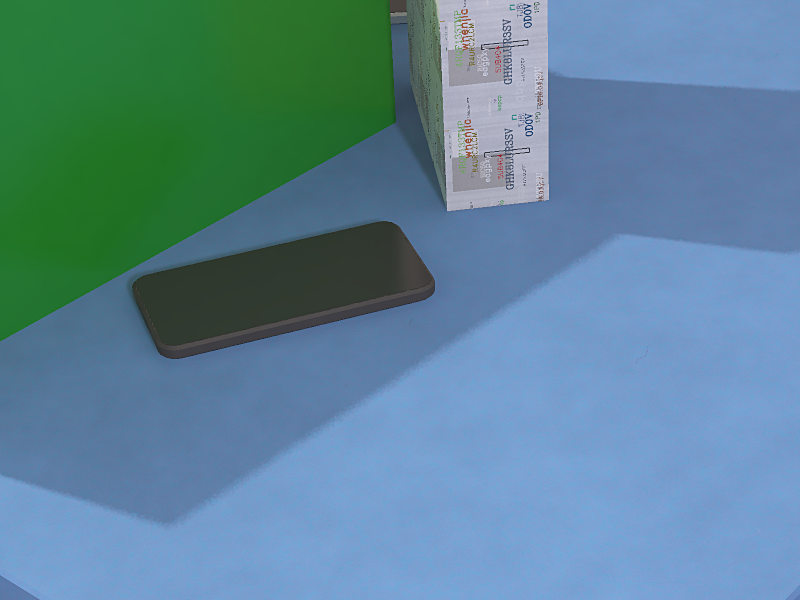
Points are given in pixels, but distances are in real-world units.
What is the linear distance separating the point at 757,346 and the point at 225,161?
305 millimetres

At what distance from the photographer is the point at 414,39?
1243mm

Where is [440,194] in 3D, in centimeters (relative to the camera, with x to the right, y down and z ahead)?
(2.2, -5.8, 119.1)

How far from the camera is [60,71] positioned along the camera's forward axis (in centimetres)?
105.6

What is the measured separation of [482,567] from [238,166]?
326 mm

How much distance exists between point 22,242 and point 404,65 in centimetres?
32.3

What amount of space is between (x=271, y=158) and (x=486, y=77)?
0.136 meters

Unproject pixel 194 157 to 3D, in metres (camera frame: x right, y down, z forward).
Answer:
(-0.109, -0.076, 1.147)

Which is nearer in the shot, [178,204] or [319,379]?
[319,379]

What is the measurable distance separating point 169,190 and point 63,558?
10.03 inches

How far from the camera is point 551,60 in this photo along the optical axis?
1311 mm

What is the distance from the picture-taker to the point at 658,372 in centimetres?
104.9

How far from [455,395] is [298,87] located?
232 millimetres

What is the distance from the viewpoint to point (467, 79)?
1131 millimetres

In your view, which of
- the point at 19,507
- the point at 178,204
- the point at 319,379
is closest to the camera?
the point at 19,507

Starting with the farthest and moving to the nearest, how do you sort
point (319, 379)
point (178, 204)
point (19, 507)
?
point (178, 204) > point (319, 379) > point (19, 507)

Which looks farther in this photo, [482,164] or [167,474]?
[482,164]

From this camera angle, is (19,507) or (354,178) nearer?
(19,507)

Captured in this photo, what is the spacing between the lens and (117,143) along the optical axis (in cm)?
110.2

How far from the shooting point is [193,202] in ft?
3.804

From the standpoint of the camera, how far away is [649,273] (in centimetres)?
111.9

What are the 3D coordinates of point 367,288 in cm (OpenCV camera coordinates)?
(-1.7, -0.6, 110.5)

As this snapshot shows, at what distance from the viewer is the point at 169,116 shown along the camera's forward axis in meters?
1.122
